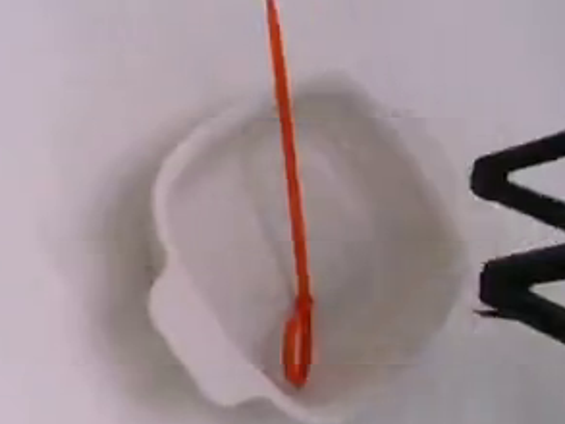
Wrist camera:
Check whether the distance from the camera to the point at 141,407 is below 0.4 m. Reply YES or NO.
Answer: YES
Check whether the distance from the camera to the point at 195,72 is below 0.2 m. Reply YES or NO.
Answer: NO
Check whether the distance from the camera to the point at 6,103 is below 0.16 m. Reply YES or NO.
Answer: NO
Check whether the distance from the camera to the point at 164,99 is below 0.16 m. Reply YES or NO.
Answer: NO
